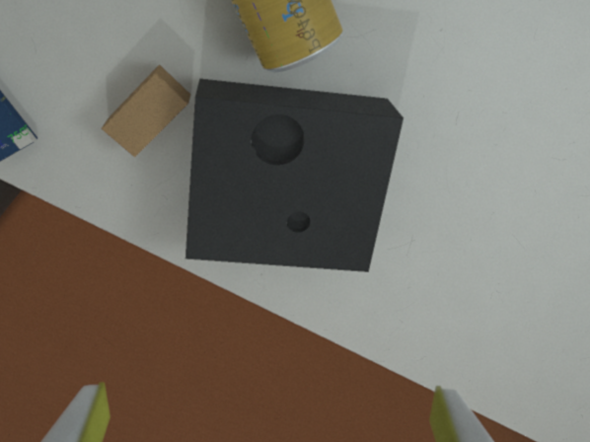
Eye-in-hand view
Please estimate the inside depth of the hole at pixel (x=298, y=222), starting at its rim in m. 0.006
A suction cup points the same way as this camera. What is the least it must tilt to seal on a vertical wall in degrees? 62
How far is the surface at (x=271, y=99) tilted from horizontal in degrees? 90
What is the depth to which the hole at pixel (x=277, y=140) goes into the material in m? 0.009
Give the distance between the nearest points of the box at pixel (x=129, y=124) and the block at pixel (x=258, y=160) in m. 0.006
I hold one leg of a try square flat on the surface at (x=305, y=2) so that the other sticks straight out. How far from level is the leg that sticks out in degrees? 65
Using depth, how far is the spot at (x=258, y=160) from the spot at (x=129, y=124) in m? 0.106
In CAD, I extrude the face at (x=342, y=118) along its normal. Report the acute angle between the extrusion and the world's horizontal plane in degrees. 90
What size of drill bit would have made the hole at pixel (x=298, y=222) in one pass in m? 0.020
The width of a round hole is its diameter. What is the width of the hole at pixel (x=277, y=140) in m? 0.041
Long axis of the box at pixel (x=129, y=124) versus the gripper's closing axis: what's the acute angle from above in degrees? 44
